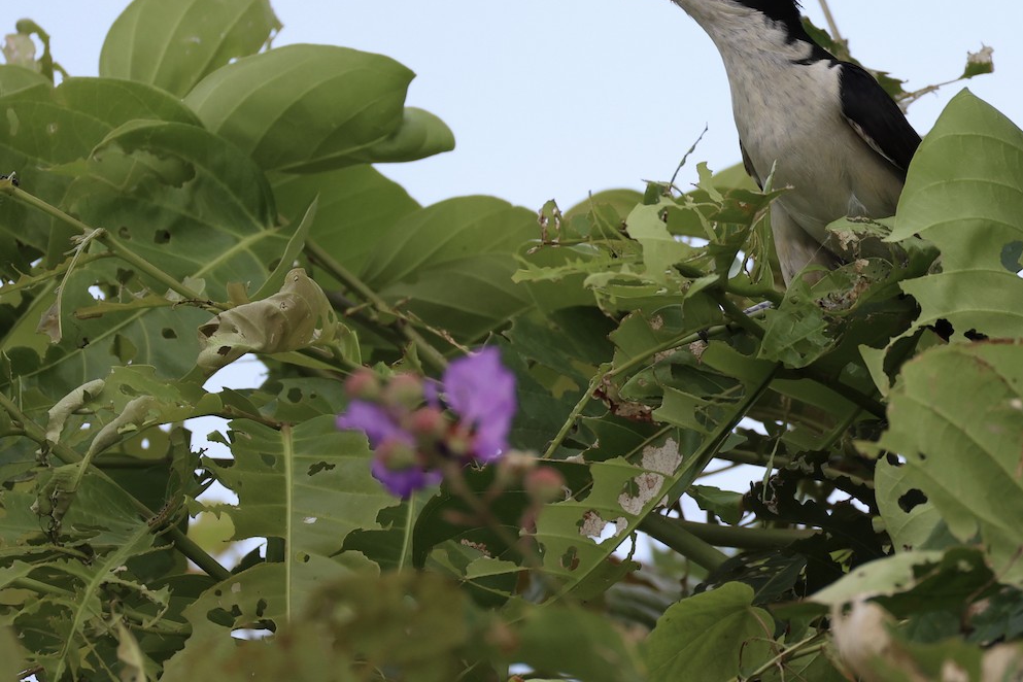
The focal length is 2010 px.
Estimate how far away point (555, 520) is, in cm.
72.8
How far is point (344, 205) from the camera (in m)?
0.989
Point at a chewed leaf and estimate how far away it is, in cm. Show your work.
Position in the image: (988, 222)
Edges: (968, 91), (995, 335)
Size in pixels = √((995 − 968)² + (335 − 91)²) = 245 px
True size ≈ 8.8 cm
Distance = focal length × true size ÷ size in pixels = 2010 × 8.8 ÷ 245 = 72.2 cm
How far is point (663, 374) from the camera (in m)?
0.768
